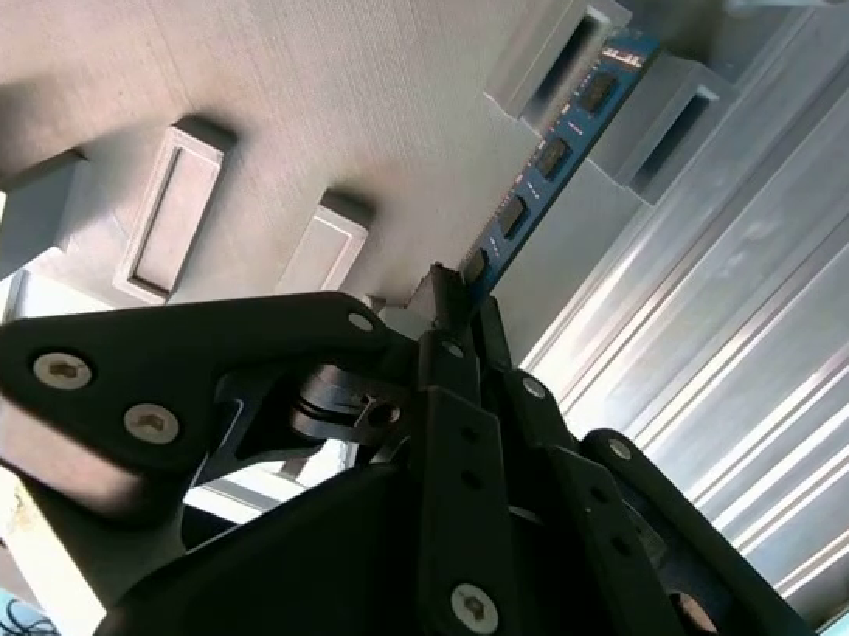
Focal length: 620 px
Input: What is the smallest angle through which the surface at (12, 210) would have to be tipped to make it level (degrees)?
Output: 86 degrees
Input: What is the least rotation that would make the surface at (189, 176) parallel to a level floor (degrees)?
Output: 4 degrees
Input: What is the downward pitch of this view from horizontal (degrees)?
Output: 62 degrees
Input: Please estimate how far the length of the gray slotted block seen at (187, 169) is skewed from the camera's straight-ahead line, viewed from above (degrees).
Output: 34 degrees
